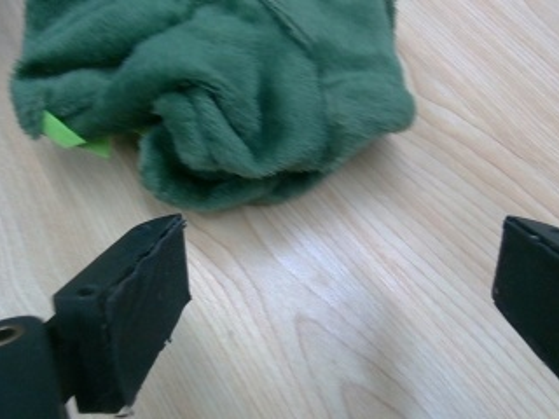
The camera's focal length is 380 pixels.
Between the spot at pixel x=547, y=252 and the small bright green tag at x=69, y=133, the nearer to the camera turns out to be the spot at pixel x=547, y=252.
